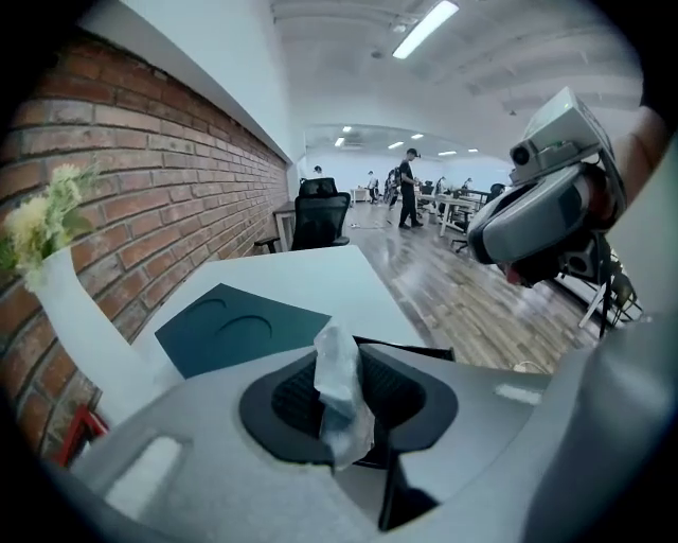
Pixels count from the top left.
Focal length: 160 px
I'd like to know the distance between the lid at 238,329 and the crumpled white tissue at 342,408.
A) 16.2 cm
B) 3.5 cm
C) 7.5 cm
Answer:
A
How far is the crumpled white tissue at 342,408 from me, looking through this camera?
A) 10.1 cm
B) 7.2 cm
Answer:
B
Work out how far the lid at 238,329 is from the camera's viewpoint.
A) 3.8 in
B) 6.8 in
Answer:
B
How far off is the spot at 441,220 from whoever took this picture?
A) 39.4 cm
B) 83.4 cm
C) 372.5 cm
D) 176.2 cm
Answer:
C
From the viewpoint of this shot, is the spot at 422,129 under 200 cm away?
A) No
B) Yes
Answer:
A
